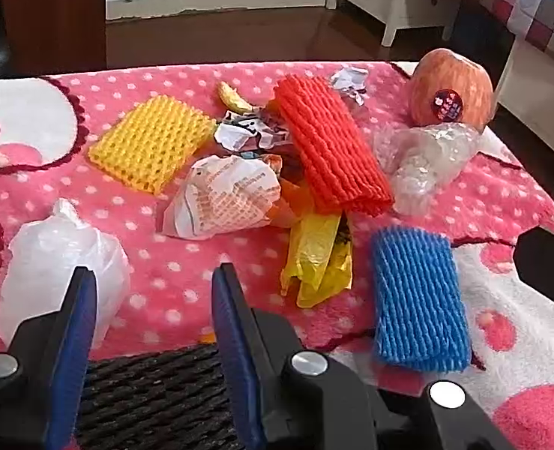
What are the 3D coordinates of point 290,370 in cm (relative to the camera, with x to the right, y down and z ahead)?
(0.3, 2.7, 8.3)

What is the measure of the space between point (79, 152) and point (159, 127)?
5.8 centimetres

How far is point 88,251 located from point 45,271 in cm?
2.1

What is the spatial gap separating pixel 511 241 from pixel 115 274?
0.28 meters

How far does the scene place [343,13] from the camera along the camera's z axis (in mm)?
1901

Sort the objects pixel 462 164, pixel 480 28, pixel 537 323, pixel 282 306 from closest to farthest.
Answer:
pixel 282 306, pixel 537 323, pixel 462 164, pixel 480 28

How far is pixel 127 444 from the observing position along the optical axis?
0.494 feet

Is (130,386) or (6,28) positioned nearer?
(130,386)

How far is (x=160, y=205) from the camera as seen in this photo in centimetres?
27.4

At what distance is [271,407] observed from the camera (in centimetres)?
7.9

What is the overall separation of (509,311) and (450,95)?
172mm

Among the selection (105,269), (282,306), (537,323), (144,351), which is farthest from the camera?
(537,323)

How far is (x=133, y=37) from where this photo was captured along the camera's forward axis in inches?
55.39

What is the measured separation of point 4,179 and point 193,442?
8.03 inches

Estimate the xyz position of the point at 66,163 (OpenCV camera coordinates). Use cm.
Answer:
(-13.7, -3.9, 27.9)

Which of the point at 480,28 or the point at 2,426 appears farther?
the point at 480,28

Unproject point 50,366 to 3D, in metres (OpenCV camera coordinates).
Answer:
(-0.041, 0.028, 0.077)

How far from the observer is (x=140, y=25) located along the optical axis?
1.48 metres

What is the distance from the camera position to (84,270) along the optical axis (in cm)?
11.4

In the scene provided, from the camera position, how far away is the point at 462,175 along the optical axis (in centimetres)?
35.6

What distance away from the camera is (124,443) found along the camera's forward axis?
151 mm

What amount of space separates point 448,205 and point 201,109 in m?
0.20

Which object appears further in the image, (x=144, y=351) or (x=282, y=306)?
(x=282, y=306)
